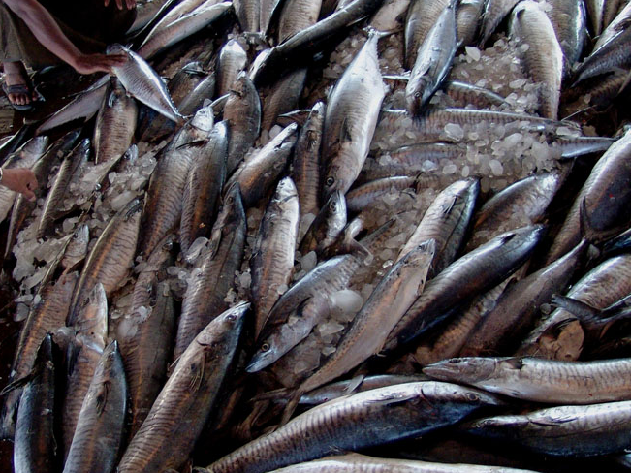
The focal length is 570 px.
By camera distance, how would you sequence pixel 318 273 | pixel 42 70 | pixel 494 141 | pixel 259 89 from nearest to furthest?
pixel 318 273 < pixel 494 141 < pixel 259 89 < pixel 42 70

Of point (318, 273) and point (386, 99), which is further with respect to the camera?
point (386, 99)

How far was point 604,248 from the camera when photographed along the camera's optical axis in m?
2.52

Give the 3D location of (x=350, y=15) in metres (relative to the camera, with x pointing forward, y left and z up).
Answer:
(3.78, -0.23, 1.48)

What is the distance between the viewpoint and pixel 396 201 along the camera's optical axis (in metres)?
2.86

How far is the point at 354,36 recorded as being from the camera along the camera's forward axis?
12.9 ft

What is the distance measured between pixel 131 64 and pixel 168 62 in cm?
62

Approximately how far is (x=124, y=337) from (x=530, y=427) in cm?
164

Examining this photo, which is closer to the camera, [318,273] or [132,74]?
[318,273]

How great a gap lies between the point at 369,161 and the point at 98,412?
6.00ft

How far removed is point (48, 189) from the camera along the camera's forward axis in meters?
3.36

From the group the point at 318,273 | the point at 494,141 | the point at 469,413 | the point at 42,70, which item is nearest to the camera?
the point at 469,413

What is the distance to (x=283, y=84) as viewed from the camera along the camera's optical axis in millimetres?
3563

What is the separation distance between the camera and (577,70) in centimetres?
337

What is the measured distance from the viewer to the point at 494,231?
2667 mm

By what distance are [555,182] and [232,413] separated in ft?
5.86

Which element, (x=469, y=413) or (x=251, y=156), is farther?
(x=251, y=156)

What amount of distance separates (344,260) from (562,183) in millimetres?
1135

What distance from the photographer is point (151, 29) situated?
14.5 ft

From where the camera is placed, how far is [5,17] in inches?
145

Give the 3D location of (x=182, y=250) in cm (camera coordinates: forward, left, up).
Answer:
(279, 67, -7)

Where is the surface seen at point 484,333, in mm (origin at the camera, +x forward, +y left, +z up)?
(2316, -644, -374)

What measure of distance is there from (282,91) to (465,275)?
176 centimetres
